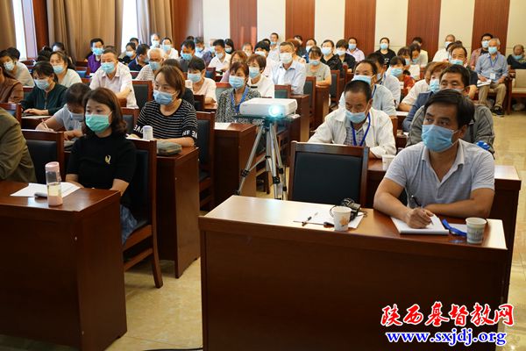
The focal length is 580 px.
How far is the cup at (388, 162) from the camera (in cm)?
326.2
